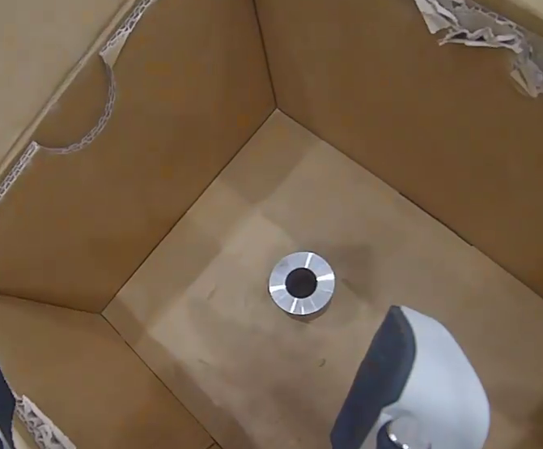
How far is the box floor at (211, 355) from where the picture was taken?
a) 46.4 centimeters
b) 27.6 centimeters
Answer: b)
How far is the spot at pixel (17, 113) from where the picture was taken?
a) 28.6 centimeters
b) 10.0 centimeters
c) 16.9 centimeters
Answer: c)
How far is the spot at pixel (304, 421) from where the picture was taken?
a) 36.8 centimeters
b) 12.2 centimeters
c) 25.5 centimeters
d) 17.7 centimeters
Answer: c)
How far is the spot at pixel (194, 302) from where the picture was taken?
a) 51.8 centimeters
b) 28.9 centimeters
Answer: b)
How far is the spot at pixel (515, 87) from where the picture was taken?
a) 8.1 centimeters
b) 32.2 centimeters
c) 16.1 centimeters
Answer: c)
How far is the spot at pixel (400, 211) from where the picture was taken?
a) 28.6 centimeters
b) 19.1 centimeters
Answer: a)
